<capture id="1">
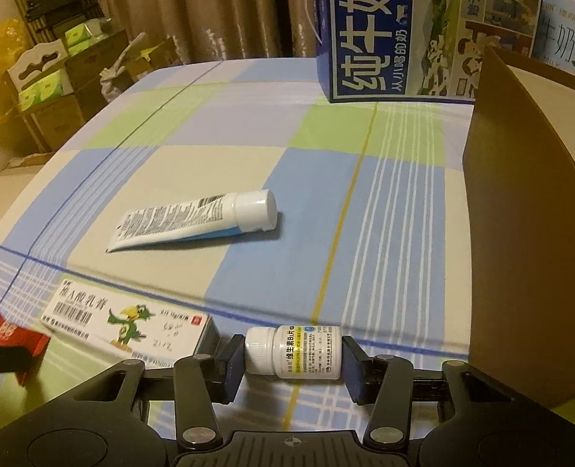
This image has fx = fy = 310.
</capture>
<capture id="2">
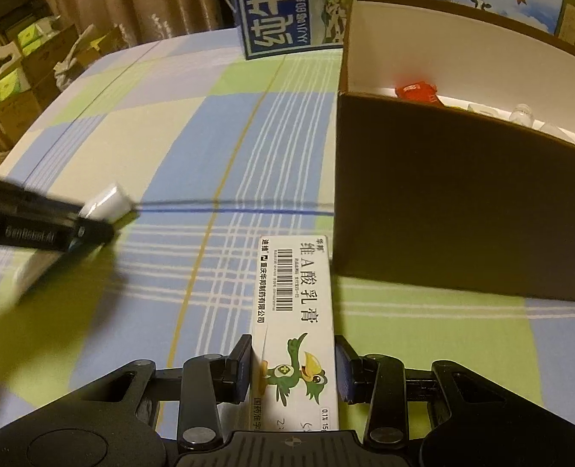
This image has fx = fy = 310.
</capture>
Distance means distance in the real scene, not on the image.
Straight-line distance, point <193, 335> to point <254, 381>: 7.4cm.
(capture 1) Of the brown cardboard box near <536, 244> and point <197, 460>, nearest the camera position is point <197, 460>.
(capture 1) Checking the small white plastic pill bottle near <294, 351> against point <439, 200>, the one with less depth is the small white plastic pill bottle near <294, 351>.
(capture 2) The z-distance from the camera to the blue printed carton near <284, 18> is 36.4cm.
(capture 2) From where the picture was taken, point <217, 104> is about 33.5cm away.
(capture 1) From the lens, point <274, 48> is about 126.2cm away.
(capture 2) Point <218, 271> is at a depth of 20.6cm.
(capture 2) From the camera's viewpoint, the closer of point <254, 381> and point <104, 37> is point <254, 381>.
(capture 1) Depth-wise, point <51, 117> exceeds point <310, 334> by 75.6cm.
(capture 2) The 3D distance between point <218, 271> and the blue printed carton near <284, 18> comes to 35.8cm.
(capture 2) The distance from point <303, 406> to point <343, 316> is 7.5cm.
